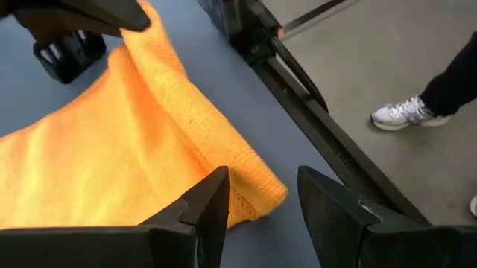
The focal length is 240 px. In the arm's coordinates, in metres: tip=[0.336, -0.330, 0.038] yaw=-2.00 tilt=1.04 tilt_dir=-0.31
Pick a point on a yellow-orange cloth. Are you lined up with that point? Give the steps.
Yellow-orange cloth: at (108, 159)
Where the gripper would land, going straight down: (264, 183)
Offset right in the picture ≈ -0.109 m
Offset up in the picture ≈ 0.038 m
Picture right, in the arm's axes = (cos(yaw), sin(yaw)) = (cos(-2.00), sin(-2.00)) = (-0.416, -0.909)
Picture up, in the arm's axes = (-sin(yaw), cos(yaw)) = (0.909, -0.416)
Move = offset right * picture right + offset up * picture up = -0.109 * (-0.416, -0.909) + 0.038 * (0.909, -0.416) = (0.080, 0.083) m
Target = tip + move = (0.336, -0.330) + (0.080, 0.083) = (0.416, -0.247) m
Distance to move = sqrt(0.080^2 + 0.083^2) = 0.115 m
Lined up (within 0.02 m)? 0.115 >= 0.02, so no
